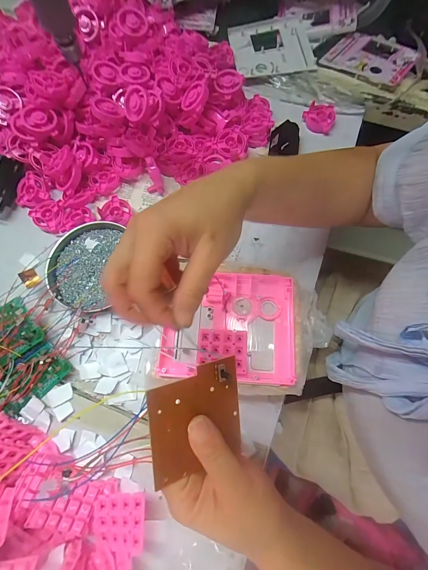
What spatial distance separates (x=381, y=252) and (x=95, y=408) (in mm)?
670

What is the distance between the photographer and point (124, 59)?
0.45m

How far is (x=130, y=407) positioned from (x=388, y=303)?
0.33m

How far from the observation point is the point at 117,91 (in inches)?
17.44

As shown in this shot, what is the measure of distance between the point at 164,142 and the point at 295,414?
1.520 feet

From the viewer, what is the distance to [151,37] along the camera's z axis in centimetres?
44.7

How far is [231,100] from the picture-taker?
1.530ft

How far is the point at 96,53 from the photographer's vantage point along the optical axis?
18.35 inches

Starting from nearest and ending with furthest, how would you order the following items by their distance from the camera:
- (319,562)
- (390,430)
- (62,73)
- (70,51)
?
(319,562)
(390,430)
(70,51)
(62,73)

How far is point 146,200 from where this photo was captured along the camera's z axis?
453 mm

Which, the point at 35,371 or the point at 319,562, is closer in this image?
the point at 319,562

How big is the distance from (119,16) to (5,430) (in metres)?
0.60

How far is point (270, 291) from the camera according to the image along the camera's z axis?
0.36 m

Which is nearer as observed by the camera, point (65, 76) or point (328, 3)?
point (65, 76)

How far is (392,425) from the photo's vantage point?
23.9 centimetres

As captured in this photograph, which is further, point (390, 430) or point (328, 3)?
point (328, 3)

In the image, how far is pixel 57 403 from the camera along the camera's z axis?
35.4cm

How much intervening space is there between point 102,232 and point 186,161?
0.17 metres

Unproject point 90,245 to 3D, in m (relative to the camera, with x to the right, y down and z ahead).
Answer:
(-0.185, -0.059, 0.418)

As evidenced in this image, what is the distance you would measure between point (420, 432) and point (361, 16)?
0.69m

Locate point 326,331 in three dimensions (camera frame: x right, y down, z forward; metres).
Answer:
(0.142, 0.059, 0.350)

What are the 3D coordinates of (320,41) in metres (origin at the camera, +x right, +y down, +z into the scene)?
(0.205, -0.471, 0.529)

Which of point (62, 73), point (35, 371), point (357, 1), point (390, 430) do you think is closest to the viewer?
point (390, 430)
